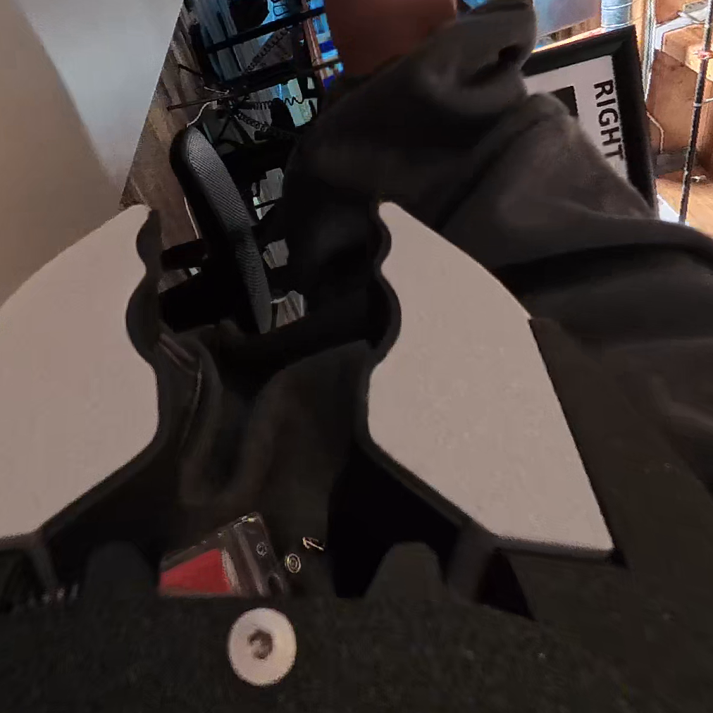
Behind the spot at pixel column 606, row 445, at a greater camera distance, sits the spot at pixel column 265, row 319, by 44 cm.
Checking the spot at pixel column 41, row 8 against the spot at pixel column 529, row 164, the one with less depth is the spot at pixel column 41, row 8.
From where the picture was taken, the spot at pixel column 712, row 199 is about 455 cm away.
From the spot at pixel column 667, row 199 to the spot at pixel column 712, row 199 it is 33 cm.
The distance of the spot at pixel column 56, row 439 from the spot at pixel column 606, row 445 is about 7 cm.
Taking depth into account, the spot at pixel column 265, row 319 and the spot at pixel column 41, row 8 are 33 cm apart.
